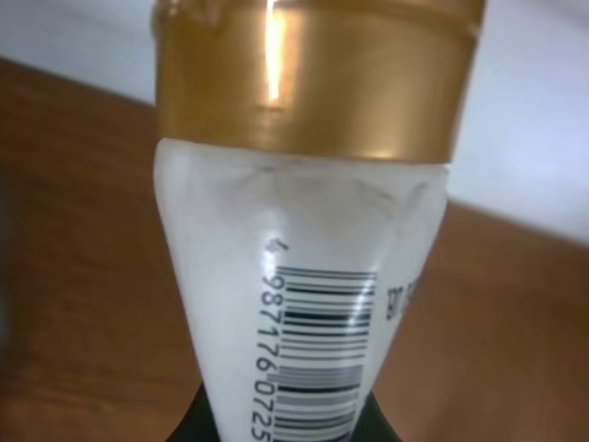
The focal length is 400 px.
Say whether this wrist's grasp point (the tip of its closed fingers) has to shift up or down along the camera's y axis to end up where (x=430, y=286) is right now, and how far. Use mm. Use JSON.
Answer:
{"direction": "down", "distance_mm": 79}

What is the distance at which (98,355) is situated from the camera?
0.455m

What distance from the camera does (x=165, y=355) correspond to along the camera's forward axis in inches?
19.07

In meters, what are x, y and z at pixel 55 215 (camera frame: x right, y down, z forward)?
(-0.305, -0.007, 0.492)

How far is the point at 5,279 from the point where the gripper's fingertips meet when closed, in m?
0.482

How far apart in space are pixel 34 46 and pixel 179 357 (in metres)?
0.457

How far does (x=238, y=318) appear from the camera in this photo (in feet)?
0.181

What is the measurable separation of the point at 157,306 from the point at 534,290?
0.707 meters

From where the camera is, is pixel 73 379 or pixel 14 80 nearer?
pixel 73 379

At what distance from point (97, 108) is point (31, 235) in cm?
20.8

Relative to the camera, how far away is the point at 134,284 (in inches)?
19.73

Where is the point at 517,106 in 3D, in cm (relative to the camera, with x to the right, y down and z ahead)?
(30.5, -15.7, 55.8)

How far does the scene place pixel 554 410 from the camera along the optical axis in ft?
2.301

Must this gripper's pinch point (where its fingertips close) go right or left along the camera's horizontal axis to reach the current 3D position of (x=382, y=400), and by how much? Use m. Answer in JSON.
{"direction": "right", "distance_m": 0.132}

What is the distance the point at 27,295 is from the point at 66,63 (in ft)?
1.054

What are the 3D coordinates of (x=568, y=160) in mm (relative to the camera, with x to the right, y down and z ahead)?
(443, -98, 660)

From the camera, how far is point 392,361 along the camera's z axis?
1.999 feet

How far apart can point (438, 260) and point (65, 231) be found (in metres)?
0.598

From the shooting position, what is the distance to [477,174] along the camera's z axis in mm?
716

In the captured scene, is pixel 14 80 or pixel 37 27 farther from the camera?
pixel 14 80

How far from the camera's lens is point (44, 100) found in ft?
1.773

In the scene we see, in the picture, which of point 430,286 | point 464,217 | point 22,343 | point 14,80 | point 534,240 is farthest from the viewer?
point 534,240

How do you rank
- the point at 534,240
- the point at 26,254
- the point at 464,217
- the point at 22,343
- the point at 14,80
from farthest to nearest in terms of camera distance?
the point at 534,240
the point at 464,217
the point at 14,80
the point at 26,254
the point at 22,343

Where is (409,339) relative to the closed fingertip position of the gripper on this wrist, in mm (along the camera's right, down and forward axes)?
(186, 153, 542)

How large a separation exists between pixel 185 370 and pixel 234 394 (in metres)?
0.480

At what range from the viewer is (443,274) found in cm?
71.6

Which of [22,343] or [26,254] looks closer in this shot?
[22,343]
